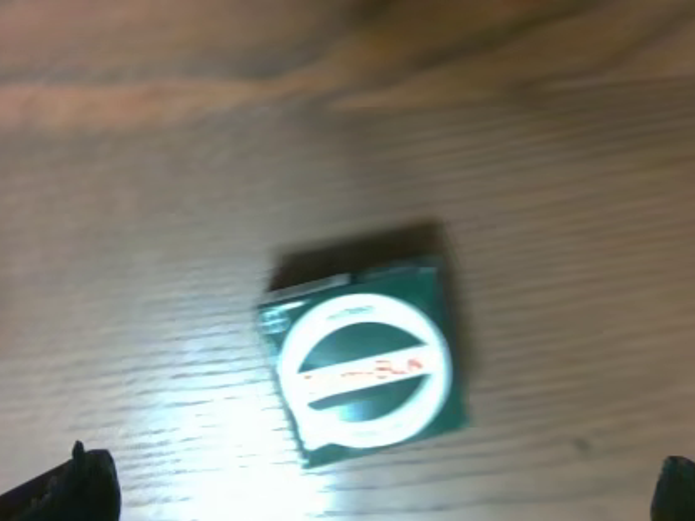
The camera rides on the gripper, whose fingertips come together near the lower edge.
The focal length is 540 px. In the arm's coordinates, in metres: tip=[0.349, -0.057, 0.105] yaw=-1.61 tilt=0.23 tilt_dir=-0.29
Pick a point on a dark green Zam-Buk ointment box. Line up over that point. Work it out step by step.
Dark green Zam-Buk ointment box: at (353, 326)
Where the gripper would land: (370, 349)
Offset right in the picture ≈ -0.005 m
Offset up in the picture ≈ 0.008 m
Picture right, in the arm's axes = (cos(yaw), sin(yaw)) = (cos(-1.61), sin(-1.61)) = (-0.039, -0.999)
Picture up, in the arm's axes = (-sin(yaw), cos(yaw)) = (0.999, -0.039)
Move = offset right × picture right + offset up × picture up = -0.005 × (-0.039, -0.999) + 0.008 × (0.999, -0.039) = (0.008, 0.005) m
Goal = tip + move = (0.349, -0.057) + (0.008, 0.005) = (0.357, -0.052) m
Distance to move = √(0.008² + 0.005²) = 0.009 m
Lined up already (within 0.02 m)? 0.009 < 0.02, so yes
